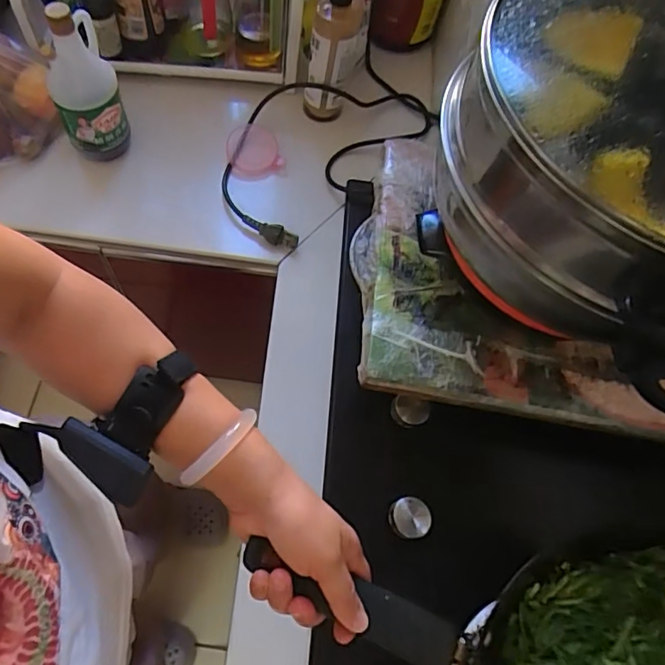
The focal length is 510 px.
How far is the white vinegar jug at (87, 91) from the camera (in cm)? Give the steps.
Edge pixels: (47, 3), (114, 159)
Actual size ~ 22.4 cm
Apparent size = sqrt((114 - 47)**2 + (159 - 3)**2) = 170 px
Distance from the camera = focal length * actual size / apparent size = 510 * 22.4 / 170 = 67.2 cm
